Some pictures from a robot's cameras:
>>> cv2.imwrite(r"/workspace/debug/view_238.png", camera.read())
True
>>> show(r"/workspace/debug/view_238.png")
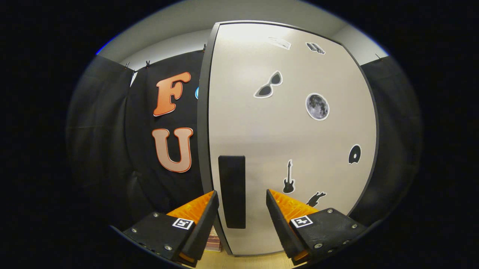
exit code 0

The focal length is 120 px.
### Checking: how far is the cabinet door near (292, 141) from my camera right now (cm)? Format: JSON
{"result_cm": 15.3}

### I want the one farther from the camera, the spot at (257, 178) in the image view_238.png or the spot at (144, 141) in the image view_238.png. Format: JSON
{"result": "spot at (144, 141) in the image view_238.png"}

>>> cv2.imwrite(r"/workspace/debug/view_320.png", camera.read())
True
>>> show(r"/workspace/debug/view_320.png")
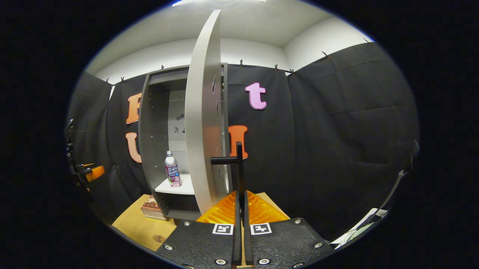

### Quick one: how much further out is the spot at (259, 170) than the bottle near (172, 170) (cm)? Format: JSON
{"result_cm": 57.9}

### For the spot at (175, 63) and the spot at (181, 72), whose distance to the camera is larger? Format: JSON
{"result": "spot at (175, 63)"}

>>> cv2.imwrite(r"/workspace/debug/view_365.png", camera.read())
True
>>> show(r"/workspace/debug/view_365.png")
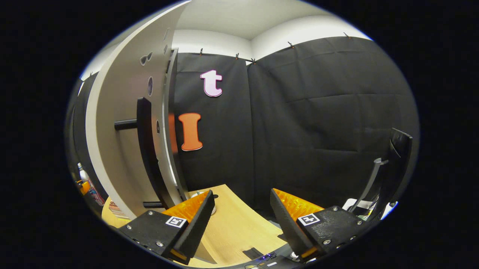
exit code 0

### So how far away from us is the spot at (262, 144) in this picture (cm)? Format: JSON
{"result_cm": 108.8}

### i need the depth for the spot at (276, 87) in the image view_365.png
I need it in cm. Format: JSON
{"result_cm": 87.2}

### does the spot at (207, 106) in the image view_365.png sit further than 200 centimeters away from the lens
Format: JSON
{"result": false}

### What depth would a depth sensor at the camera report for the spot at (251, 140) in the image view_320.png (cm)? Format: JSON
{"result_cm": 101.9}

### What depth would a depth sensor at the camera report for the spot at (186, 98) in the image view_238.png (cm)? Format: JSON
{"result_cm": 62.8}

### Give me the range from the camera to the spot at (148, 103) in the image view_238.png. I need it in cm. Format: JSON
{"result_cm": 61.9}

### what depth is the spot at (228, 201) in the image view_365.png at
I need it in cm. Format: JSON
{"result_cm": 71.3}

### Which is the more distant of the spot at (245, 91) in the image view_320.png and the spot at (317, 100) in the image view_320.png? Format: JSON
{"result": "spot at (245, 91) in the image view_320.png"}

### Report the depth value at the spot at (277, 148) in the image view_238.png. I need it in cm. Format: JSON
{"result_cm": 15.4}

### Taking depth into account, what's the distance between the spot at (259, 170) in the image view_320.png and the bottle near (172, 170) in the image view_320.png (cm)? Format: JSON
{"result_cm": 76.6}

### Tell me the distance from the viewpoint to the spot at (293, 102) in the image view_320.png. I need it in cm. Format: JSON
{"result_cm": 111.9}

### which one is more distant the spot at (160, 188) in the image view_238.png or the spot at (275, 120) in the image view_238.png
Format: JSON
{"result": "spot at (160, 188) in the image view_238.png"}

